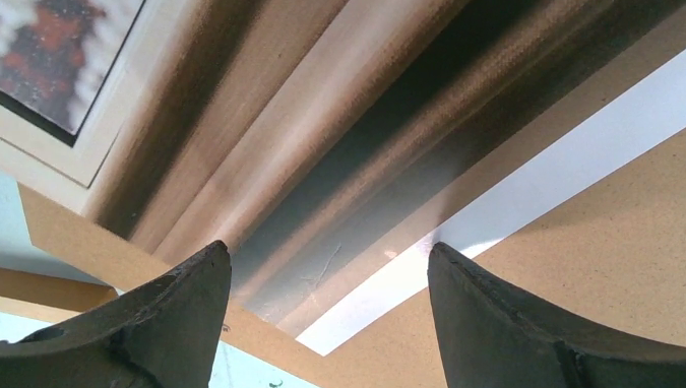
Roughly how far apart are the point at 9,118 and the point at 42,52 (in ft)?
0.14

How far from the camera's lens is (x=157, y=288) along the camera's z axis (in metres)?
0.10

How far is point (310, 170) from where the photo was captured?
15.0 centimetres

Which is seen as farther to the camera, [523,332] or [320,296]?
[320,296]

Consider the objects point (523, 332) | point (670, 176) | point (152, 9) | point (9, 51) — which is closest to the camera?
point (523, 332)

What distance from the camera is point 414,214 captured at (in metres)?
0.15

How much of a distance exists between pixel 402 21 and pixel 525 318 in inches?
3.13

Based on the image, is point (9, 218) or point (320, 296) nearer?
point (320, 296)

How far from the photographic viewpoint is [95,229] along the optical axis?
205mm

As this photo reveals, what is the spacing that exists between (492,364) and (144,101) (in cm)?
14.1

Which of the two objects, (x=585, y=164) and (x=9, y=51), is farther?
(x=9, y=51)

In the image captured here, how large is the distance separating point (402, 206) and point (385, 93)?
3.9 centimetres

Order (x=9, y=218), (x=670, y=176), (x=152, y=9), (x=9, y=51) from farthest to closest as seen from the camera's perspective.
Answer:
(x=9, y=218)
(x=9, y=51)
(x=152, y=9)
(x=670, y=176)

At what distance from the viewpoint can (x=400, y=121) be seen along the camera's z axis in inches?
5.18

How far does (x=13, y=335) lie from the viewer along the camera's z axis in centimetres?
31.1

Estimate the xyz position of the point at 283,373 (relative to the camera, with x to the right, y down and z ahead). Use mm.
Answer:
(-32, 94, 228)

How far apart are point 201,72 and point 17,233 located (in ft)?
0.57

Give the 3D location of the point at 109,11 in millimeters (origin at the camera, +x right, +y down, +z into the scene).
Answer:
(-77, -60, 143)

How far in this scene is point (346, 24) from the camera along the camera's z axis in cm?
12.3

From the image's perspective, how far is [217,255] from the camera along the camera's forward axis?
12.9 cm

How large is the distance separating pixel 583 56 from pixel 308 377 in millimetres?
182

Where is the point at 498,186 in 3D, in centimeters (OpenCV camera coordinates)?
(4.7, -0.2, 13.3)

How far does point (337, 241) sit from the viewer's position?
0.16 meters
